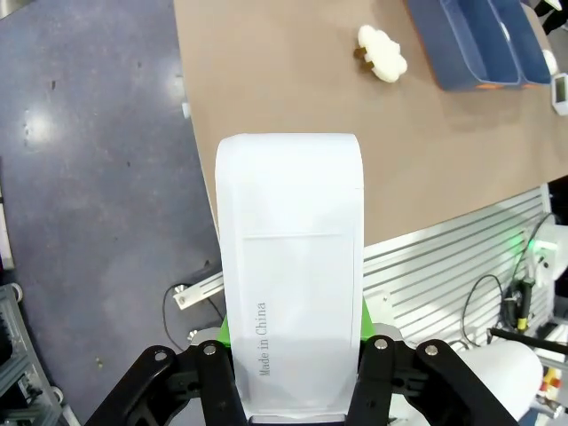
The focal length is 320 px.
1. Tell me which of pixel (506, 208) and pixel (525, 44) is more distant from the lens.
pixel (506, 208)
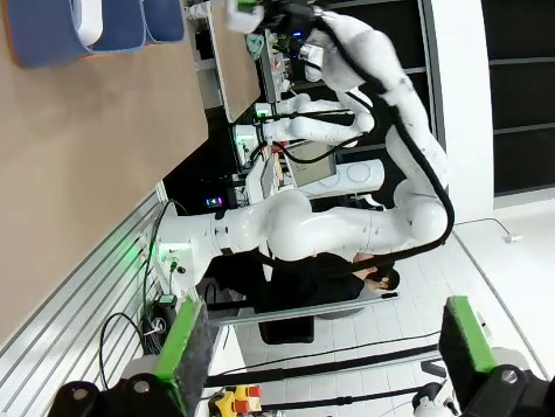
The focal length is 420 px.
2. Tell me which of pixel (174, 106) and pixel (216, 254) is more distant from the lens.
pixel (216, 254)
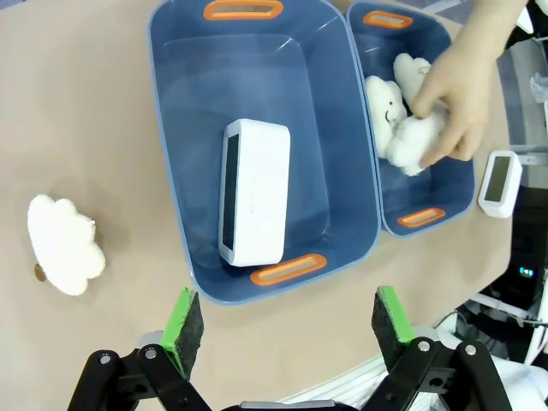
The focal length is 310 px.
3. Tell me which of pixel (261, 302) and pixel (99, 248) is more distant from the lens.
pixel (261, 302)
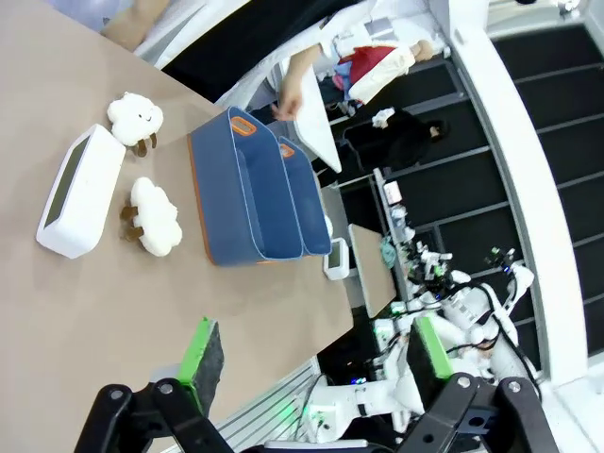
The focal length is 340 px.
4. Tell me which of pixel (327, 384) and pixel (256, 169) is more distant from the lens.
pixel (327, 384)
